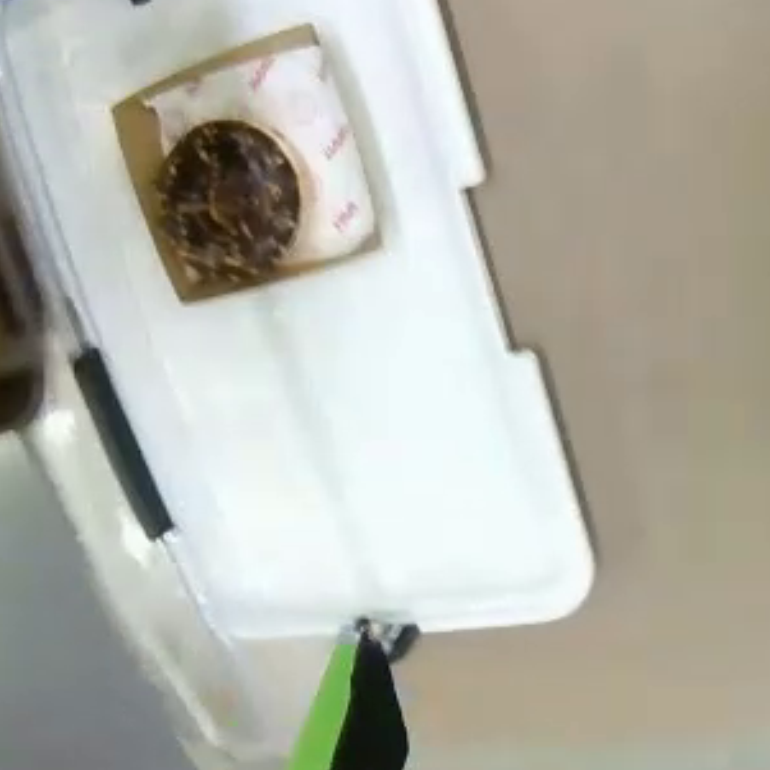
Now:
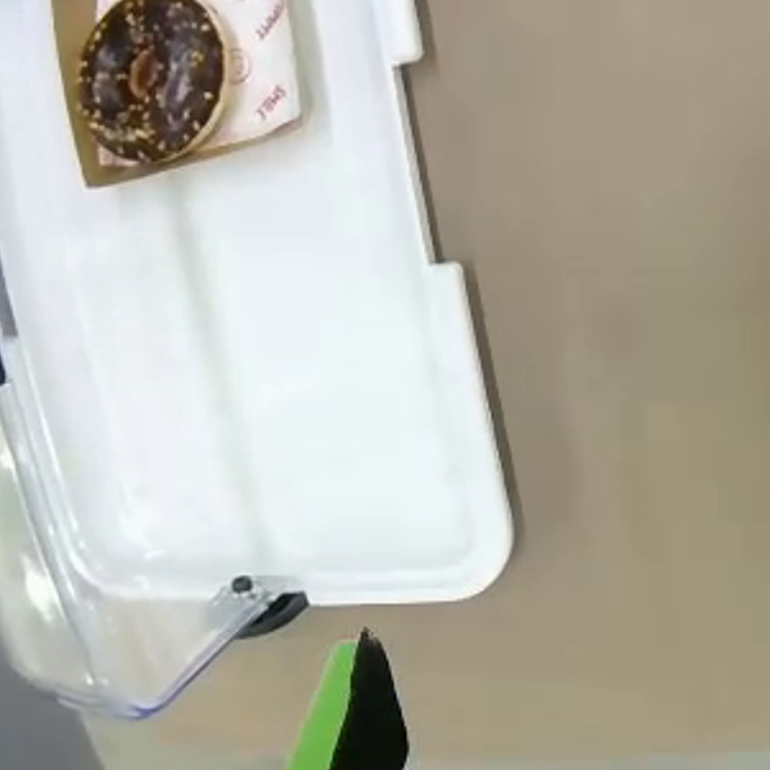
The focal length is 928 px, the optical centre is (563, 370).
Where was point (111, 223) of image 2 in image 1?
[208, 334]
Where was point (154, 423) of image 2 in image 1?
[264, 492]
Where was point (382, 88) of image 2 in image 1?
[449, 202]
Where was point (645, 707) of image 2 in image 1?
[716, 687]
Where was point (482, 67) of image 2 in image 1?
[538, 177]
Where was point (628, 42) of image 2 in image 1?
[668, 148]
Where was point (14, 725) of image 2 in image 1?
[88, 709]
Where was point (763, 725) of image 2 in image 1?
out of view
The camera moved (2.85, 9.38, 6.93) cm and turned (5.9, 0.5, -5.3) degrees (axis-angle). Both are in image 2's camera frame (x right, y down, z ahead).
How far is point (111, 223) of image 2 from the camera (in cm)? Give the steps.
In image 1: (208, 334)
Lens distortion: too large to triangulate
Estimated depth ≈ 49.2 cm
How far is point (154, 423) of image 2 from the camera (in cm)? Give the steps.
In image 1: (264, 492)
Lens distortion: too large to triangulate
Estimated depth ≈ 52.3 cm
